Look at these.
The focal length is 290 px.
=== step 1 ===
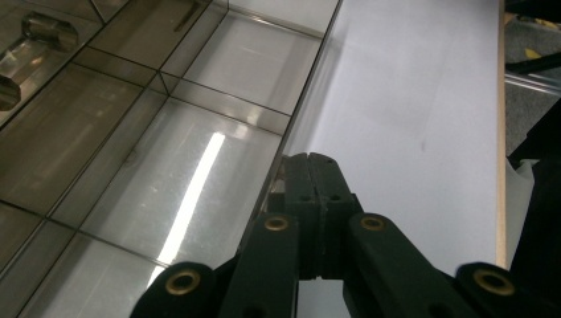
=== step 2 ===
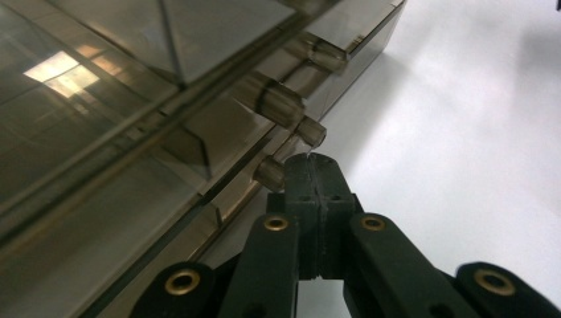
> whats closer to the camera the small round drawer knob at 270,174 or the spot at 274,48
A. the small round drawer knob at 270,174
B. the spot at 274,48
B.
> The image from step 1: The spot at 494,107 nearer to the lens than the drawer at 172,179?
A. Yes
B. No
B.
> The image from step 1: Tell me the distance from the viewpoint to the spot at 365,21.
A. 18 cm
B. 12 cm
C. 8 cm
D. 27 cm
A.
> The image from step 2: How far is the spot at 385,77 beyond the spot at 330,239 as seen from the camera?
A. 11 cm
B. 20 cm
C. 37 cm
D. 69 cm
A.
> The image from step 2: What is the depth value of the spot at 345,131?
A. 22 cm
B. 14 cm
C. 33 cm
B.
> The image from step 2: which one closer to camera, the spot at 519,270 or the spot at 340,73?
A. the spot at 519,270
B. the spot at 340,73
B.
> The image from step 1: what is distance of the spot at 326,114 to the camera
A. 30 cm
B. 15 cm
B.
